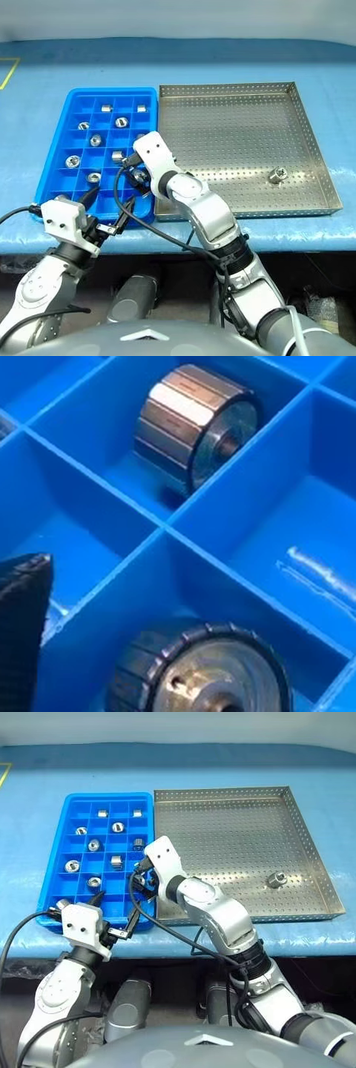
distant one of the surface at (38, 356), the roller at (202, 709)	surface at (38, 356)
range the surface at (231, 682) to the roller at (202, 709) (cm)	0.8
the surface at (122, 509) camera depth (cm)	15.1
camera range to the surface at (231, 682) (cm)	13.7
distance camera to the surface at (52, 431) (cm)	16.7
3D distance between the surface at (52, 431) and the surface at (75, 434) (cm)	0.8
